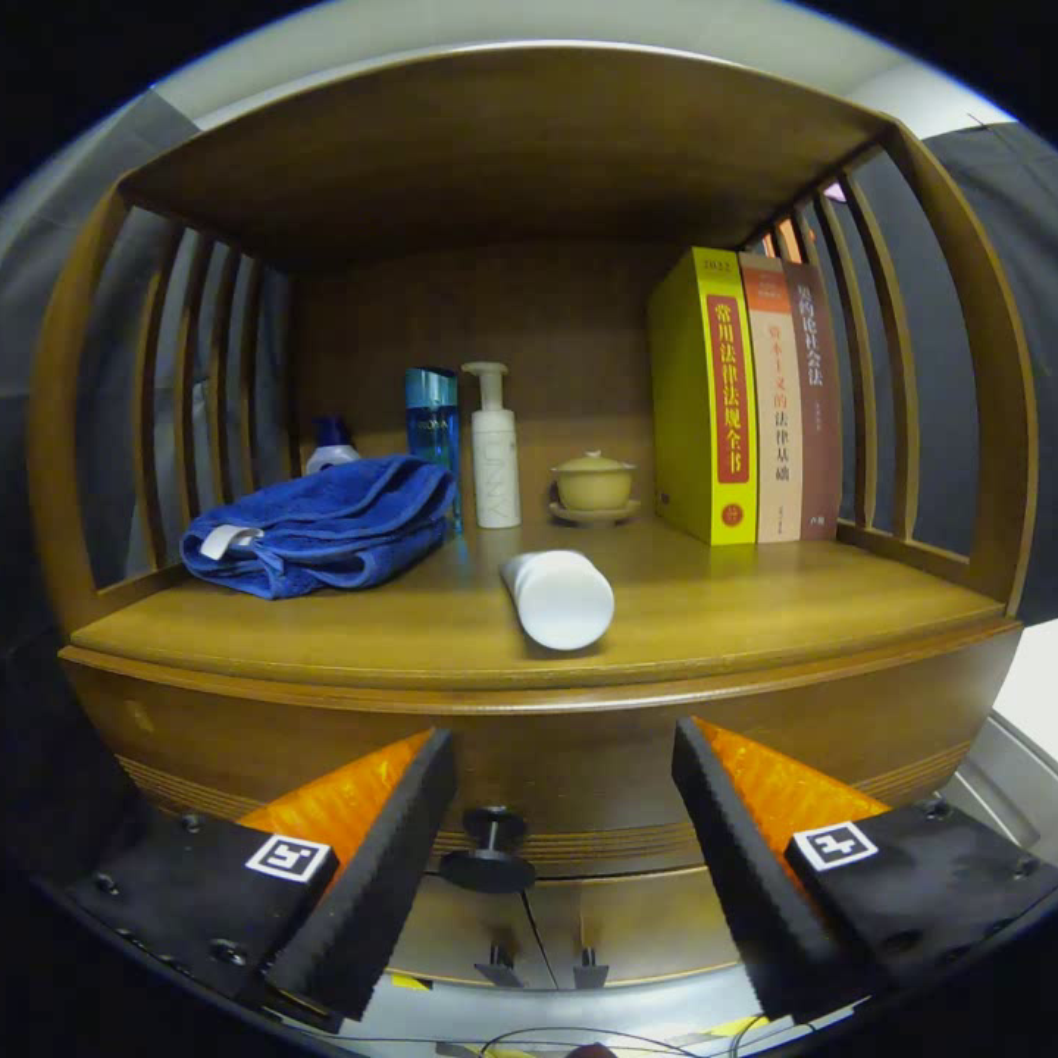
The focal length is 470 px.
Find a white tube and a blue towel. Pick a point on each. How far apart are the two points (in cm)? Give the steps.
White tube: pixel (556, 582), depth ≈ 17.2 cm
Blue towel: pixel (341, 523), depth ≈ 27.7 cm
Gap across the image ≈ 13.9 cm
Depth gap = 27.7 − 17.2 = 10.5 cm
Total distance = √(gap across the image² + depth gap²) = √(13.9² + 10.5²) = 17.4 cm
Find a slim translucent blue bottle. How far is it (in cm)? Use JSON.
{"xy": [432, 420], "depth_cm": 44.0}
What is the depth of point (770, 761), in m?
0.106
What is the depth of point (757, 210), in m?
0.310
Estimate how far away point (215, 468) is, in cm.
32.8
